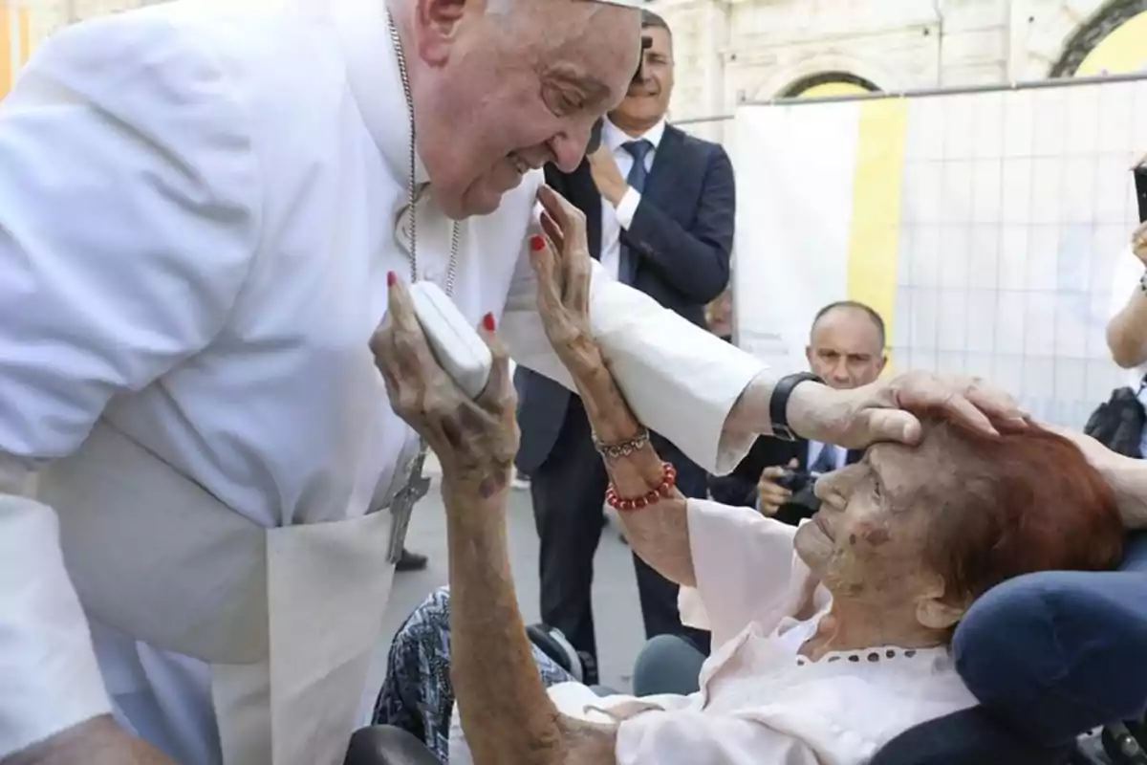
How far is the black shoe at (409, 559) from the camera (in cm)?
447.7
